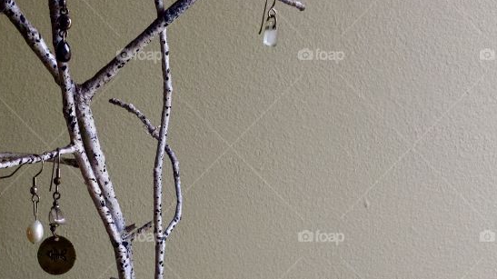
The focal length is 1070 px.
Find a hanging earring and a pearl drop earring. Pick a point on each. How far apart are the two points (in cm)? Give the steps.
Hanging earring: at (54, 243), depth ≈ 55.8 cm
Pearl drop earring: at (34, 224), depth ≈ 53.6 cm
Offset in the image plane ≈ 1.4 cm
Depth offset = 55.8 - 53.6 = 2.2 cm
Total distance = sqrt(offset in the image plane^2 + depth offset^2) = sqrt(1.4^2 + 2.2^2) = 2.6 cm
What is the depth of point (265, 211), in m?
0.654
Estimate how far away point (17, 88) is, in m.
0.641
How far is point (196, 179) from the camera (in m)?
0.650
